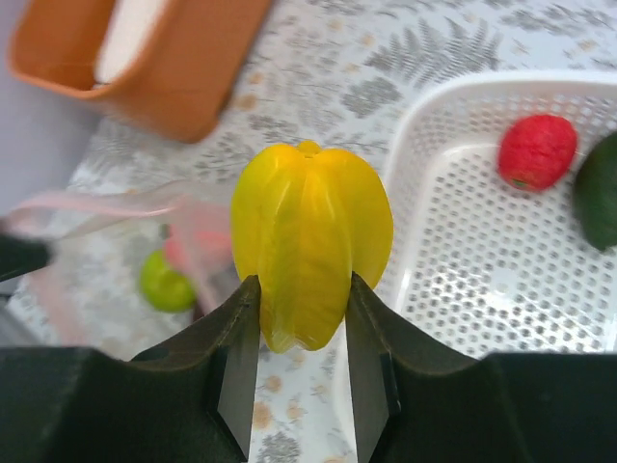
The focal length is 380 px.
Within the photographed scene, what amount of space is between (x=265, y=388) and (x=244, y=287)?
0.348 m

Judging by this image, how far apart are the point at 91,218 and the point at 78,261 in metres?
0.045

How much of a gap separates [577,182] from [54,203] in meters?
0.396

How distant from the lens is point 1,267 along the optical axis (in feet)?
0.658

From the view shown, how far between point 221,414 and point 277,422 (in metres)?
0.391

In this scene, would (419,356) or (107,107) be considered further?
(107,107)

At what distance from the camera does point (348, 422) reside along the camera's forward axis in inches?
12.44

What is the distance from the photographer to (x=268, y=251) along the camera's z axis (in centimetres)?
12.9

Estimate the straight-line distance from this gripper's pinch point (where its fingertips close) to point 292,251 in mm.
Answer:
28

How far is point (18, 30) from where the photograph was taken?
1.663 ft

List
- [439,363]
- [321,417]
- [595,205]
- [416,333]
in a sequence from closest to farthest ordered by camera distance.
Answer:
[439,363]
[416,333]
[595,205]
[321,417]

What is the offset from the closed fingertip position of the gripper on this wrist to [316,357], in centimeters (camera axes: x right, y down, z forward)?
(1.0, 11.6, 27.2)

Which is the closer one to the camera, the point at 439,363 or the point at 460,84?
the point at 439,363

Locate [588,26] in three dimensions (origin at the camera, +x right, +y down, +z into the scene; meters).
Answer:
(0.293, -0.219, 0.392)

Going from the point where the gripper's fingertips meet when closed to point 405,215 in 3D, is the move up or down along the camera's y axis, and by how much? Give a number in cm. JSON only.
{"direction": "up", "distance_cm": 4.0}

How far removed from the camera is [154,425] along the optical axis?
0.167 ft

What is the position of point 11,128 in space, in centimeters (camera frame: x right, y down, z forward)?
(-46.6, -16.7, 58.5)

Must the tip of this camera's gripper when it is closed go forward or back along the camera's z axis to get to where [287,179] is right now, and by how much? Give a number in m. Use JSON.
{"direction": "back", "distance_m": 0.027}

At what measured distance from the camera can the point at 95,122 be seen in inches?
26.36

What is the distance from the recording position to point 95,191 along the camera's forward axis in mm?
627

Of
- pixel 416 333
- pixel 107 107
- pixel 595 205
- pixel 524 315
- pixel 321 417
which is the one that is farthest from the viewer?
pixel 107 107

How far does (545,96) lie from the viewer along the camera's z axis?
1.087 feet

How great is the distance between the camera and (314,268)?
0.127 metres

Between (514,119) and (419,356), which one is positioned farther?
(514,119)

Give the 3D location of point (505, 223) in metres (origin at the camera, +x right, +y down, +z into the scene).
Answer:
(0.196, -0.012, 0.375)

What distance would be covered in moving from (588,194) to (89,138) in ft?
2.404

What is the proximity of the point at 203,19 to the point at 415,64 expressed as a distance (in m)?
0.260
